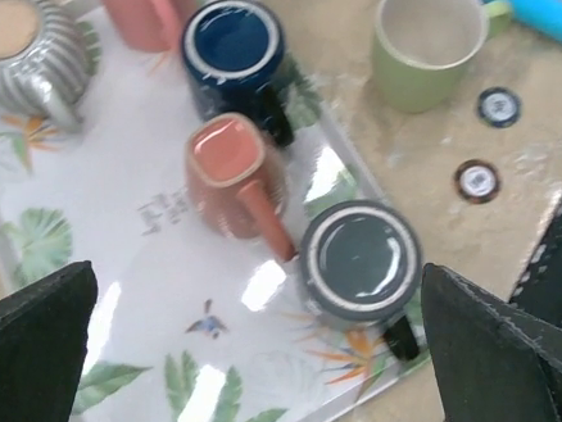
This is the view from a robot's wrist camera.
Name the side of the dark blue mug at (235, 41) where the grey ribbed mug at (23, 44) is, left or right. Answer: Left
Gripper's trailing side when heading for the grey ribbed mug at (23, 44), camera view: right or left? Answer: Right
